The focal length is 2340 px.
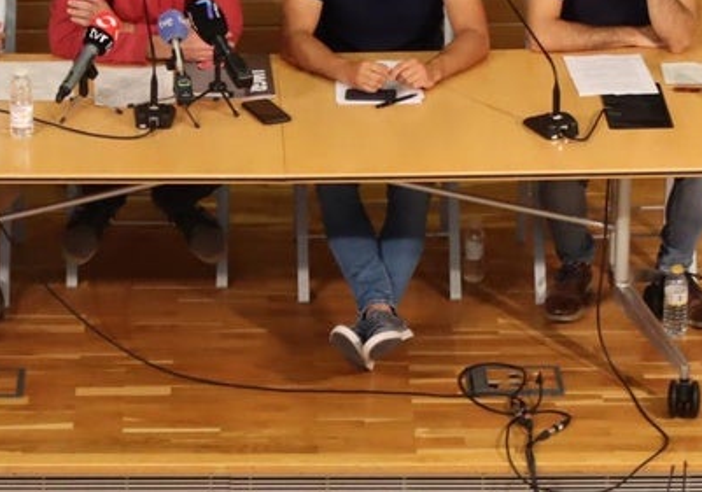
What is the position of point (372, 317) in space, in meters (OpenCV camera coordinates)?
(0.06, 0.20, 6.40)

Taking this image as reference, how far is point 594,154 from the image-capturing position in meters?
6.00

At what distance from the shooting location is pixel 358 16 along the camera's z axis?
6.74 metres

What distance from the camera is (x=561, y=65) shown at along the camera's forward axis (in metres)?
6.52

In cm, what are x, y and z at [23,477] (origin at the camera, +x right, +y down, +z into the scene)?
(-85, 60, 603)

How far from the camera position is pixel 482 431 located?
618 centimetres

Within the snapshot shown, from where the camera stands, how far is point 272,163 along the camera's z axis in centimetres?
595

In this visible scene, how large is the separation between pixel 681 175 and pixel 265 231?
171cm

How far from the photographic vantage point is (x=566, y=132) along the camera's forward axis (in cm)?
607

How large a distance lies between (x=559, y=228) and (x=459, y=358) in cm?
53

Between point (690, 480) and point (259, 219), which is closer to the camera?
point (690, 480)

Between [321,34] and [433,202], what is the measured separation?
84 cm

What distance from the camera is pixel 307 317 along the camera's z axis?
22.2 ft

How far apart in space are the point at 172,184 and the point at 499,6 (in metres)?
1.44

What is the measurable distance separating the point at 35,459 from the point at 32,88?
3.28ft

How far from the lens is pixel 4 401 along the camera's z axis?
6300 millimetres

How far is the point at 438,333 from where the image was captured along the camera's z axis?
6.67 m

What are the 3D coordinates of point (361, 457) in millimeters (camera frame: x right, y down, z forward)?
(27, 548, 6063)

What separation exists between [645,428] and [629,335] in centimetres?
52
